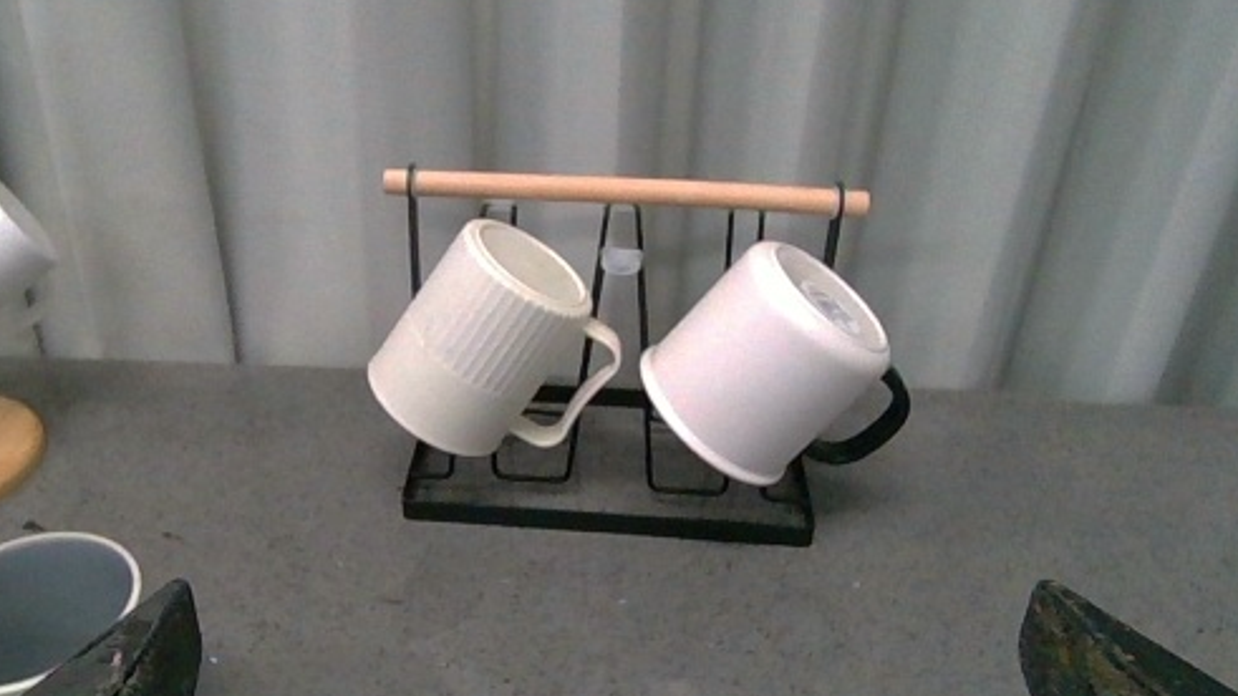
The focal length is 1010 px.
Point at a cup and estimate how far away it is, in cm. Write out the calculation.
Position in the image: (497, 313)
Edge pixels: (434, 446), (566, 262)
Apparent size = √((566 − 434)² + (446 − 262)²) = 226 px
Real size ≈ 11.4 cm
Distance from the camera = focal length × real size / apparent size = 1010 × 11.4 / 226 = 50.9 cm
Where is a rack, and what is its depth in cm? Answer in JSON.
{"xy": [621, 477], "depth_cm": 58.7}
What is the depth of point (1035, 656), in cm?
9.7
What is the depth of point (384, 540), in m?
0.54
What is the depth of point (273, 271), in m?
0.68
